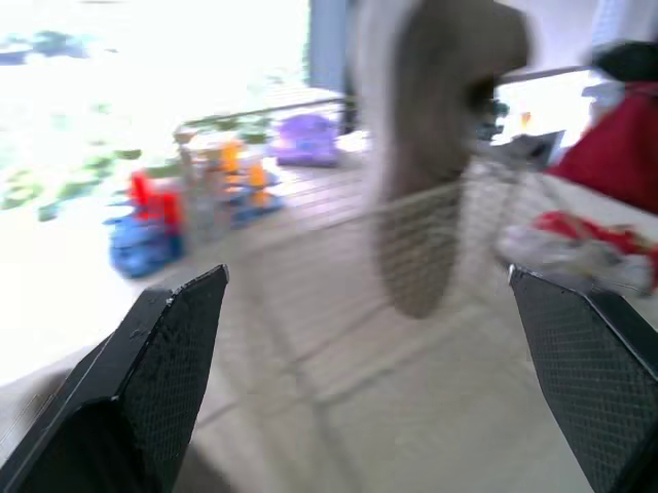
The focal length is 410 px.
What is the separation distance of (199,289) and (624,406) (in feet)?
0.254

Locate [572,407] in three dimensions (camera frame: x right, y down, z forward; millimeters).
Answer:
(46, 31, 77)

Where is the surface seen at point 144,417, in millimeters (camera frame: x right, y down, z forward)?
(-29, 26, 62)

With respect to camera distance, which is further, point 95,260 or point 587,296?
point 95,260

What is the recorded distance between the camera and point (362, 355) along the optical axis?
37.4cm

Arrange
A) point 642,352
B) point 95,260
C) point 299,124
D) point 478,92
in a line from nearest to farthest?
1. point 642,352
2. point 478,92
3. point 95,260
4. point 299,124

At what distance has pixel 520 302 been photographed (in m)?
0.099

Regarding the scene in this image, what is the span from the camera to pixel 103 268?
464mm

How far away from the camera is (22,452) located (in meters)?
0.052

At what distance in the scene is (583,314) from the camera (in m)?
0.073

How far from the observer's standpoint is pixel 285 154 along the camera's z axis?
0.681 meters

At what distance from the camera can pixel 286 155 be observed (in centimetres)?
68.1

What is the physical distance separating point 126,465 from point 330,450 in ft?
0.886

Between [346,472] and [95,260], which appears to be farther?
[95,260]

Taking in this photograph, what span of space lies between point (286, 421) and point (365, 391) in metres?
0.070

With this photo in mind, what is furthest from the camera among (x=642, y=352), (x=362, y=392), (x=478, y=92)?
(x=362, y=392)

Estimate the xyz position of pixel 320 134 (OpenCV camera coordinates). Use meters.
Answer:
(-0.017, -0.183, 0.662)

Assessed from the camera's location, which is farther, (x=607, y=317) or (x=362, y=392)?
(x=362, y=392)

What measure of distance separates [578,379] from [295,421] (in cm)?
28.0

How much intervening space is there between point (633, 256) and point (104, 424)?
53.9 centimetres

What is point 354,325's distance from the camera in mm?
403

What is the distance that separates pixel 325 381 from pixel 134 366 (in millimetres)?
306

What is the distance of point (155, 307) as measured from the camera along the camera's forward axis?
2.83 inches
